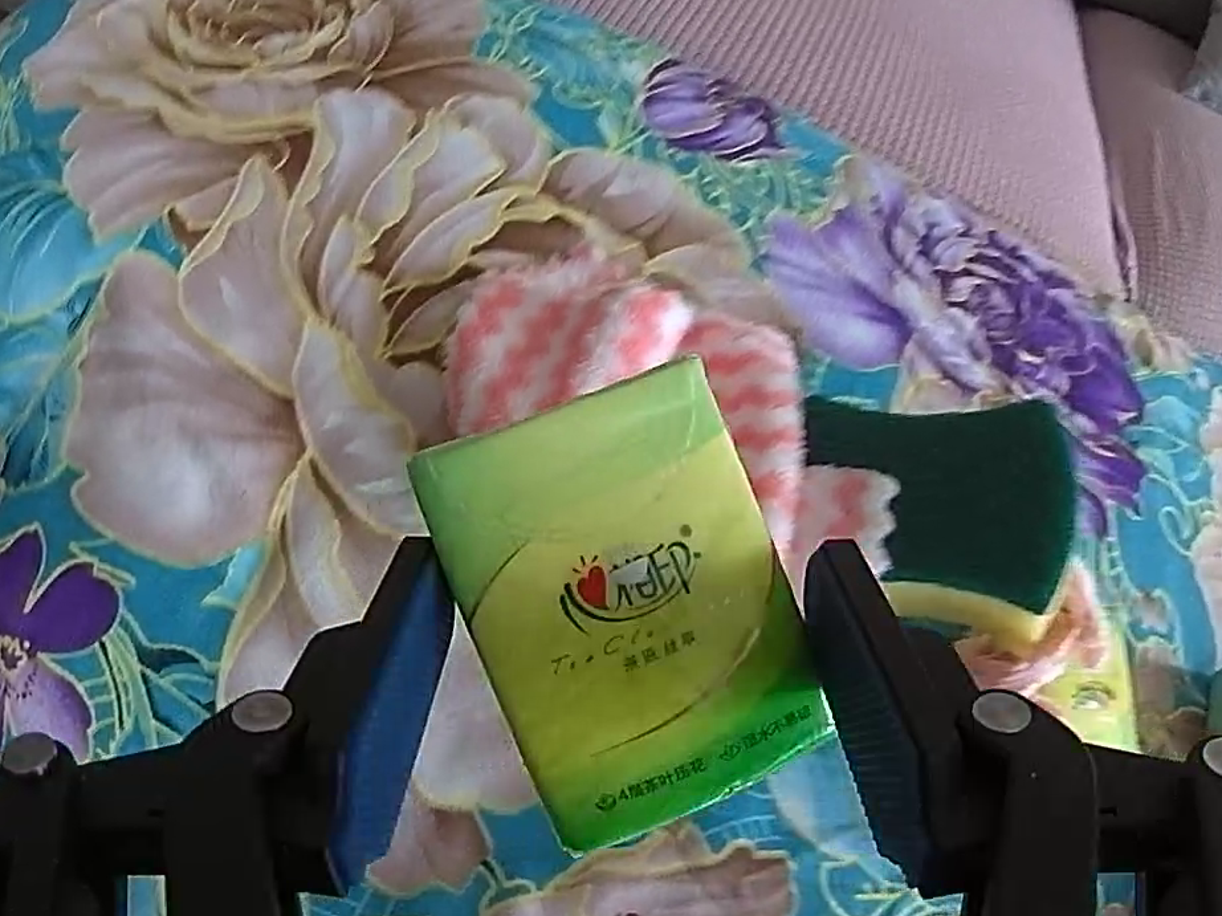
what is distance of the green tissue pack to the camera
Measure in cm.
10.9 cm
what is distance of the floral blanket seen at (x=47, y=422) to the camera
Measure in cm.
21.9 cm
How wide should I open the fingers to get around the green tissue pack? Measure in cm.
4.4 cm
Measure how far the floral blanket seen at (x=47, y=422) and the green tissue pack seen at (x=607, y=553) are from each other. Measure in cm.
21.8 cm
